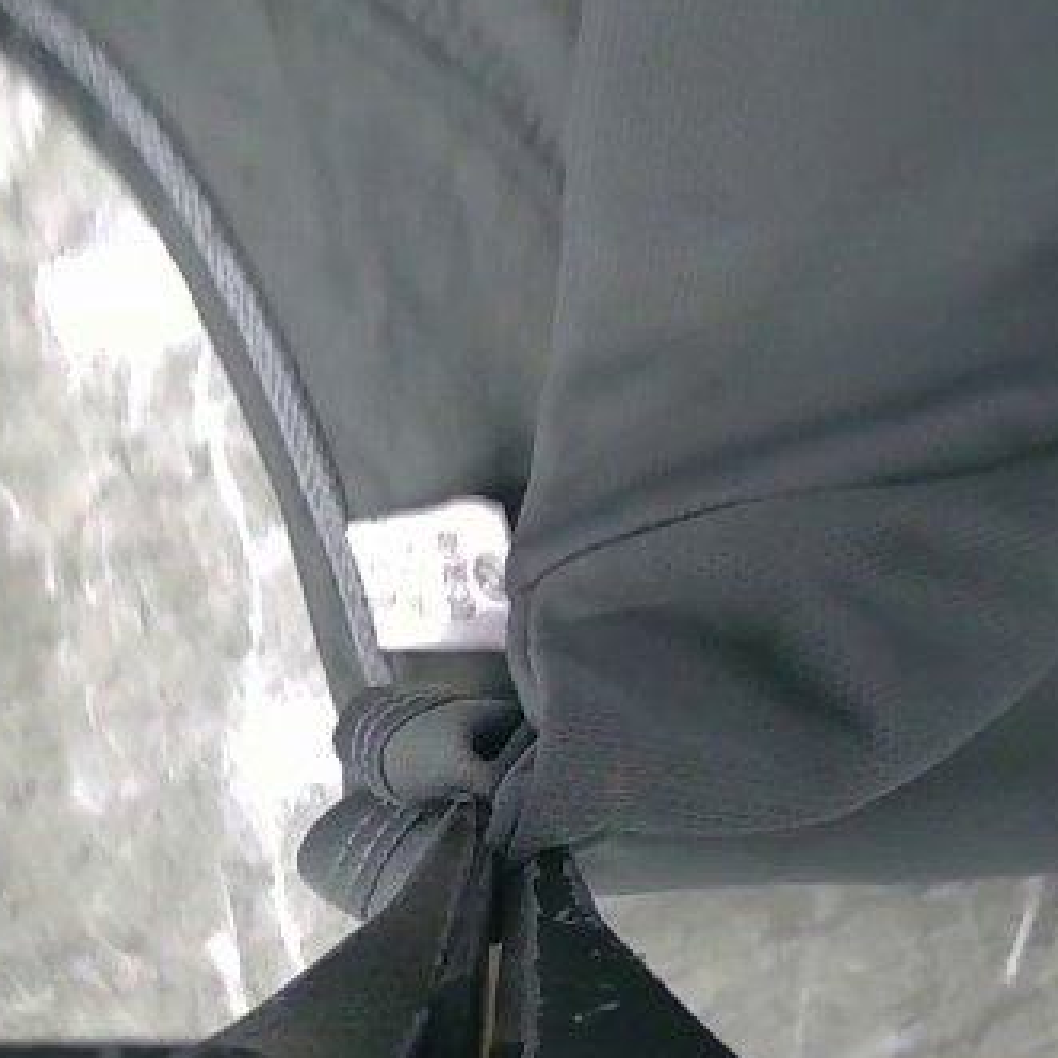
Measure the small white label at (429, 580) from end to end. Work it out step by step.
Physical span ≈ 2.2 cm
Endpoints: (429, 509), (429, 650)
Span in pixels = 650 - 509 = 141 px
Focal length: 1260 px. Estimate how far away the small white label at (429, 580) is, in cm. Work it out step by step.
Distance = focal length * physical span / span in pixels = 1260 * 2.2 / 141 = 19.7 cm
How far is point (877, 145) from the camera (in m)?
0.158
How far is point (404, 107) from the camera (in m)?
0.169
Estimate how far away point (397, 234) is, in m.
0.176
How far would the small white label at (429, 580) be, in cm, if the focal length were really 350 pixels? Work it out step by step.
Distance = focal length * physical span / span in pixels = 350 * 2.2 / 141 = 5.5 cm
